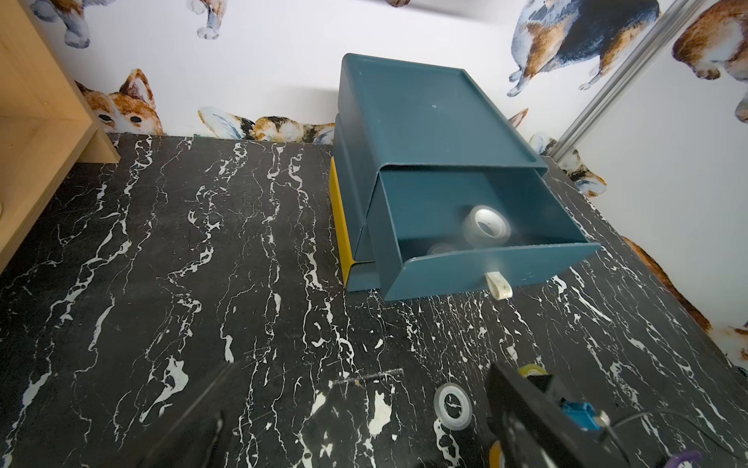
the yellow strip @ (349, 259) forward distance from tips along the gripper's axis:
0.231 meters
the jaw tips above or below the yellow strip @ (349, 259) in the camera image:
below
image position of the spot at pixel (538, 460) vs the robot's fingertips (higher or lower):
lower
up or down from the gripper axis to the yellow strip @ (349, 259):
down
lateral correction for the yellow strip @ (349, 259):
left
